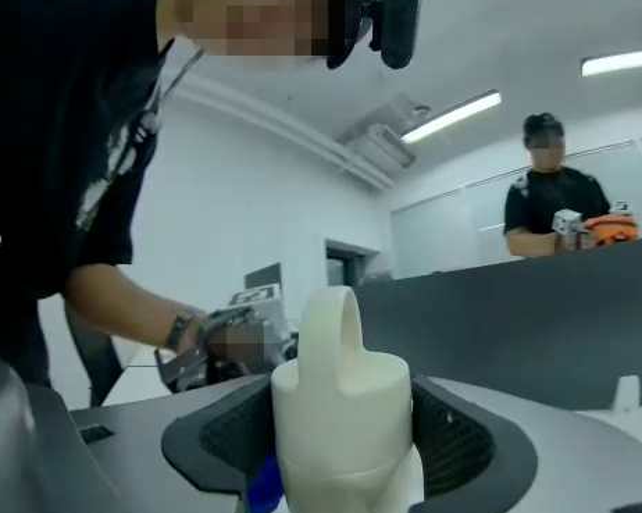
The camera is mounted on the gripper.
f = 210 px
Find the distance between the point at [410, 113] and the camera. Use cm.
218.5 centimetres.
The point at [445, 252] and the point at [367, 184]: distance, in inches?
61.7 inches.
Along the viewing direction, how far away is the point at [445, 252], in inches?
85.2 inches.
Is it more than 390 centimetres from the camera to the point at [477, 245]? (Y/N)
N.
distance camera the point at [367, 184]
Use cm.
308.5 centimetres.
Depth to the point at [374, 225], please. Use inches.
117.0 inches.
